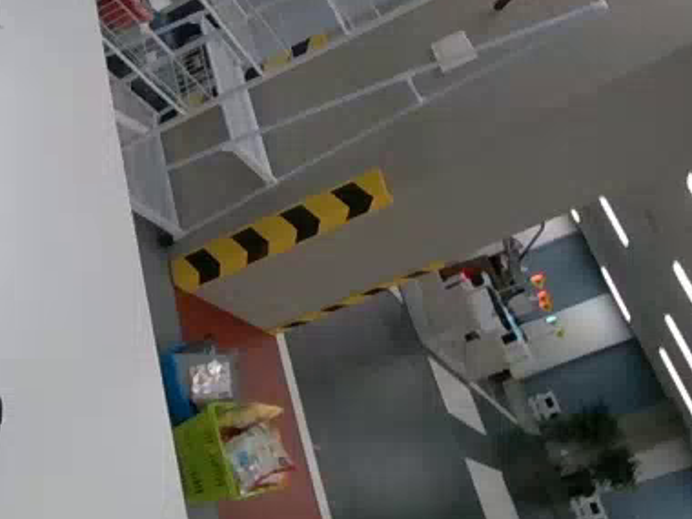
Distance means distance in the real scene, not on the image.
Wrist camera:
<question>How far is the spot at (264, 39) located from the spot at (155, 257)?</question>
<answer>0.91 m.</answer>
<question>Which one is closer to the lens, the spot at (370, 417) or the spot at (39, 283), in this image?</question>
<answer>The spot at (39, 283).</answer>
<question>From the viewpoint of this shot, is the spot at (399, 119) under 0.9 m away?</question>
<answer>No.</answer>
